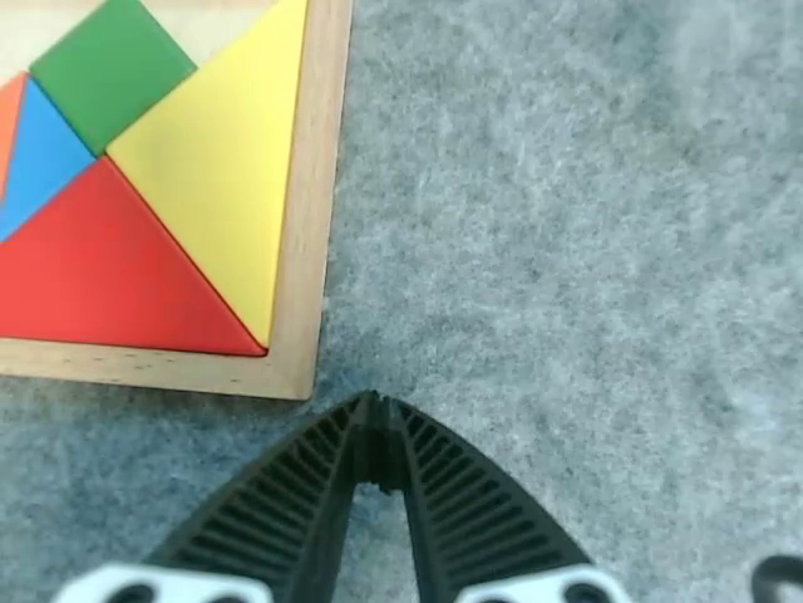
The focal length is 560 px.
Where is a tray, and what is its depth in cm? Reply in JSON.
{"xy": [315, 251], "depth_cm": 14.2}
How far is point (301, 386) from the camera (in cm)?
13.7
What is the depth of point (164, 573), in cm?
7.5
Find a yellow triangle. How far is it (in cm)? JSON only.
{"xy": [227, 165], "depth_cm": 14.1}
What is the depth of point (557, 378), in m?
0.14
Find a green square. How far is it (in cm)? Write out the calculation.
Pixel: (111, 69)
Endpoints: (60, 113), (161, 28)
Apparent size = √((161 − 60)² + (113 − 28)²) = 132 px
True size ≈ 3.4 cm
Distance from the camera = focal length × true size / apparent size = 560 × 3.4 / 132 = 14.4 cm
